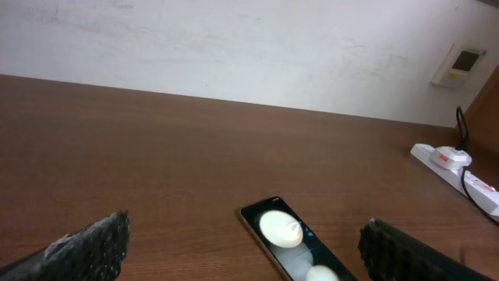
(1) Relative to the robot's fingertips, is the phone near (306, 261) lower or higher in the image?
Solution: Lower.
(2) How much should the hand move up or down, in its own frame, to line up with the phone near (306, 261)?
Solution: Down by 17.5 cm.
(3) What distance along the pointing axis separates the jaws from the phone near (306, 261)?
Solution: 12.5 cm.
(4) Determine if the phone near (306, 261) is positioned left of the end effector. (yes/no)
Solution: No.
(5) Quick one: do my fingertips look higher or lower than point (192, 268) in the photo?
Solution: Higher.
